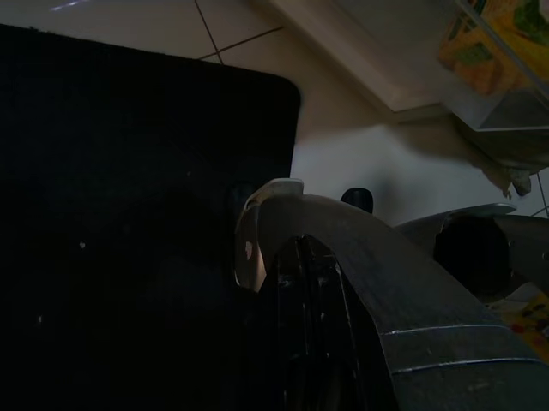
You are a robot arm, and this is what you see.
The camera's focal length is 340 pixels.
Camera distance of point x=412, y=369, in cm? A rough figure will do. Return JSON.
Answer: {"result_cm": 9}
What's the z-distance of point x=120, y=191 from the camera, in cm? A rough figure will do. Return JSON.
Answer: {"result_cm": 58}
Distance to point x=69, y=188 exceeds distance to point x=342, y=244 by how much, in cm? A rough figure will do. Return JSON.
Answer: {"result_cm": 42}
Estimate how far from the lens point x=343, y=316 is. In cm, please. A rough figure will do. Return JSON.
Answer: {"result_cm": 8}
